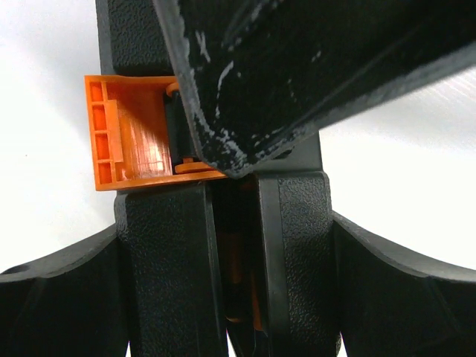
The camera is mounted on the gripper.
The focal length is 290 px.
Figure out the distance from the fingertips to the tool kit case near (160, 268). Roughly is fine.
Approx. 2 inches.
Is the orange latch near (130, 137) less than 5 inches from the gripper's fingertips?
Yes.
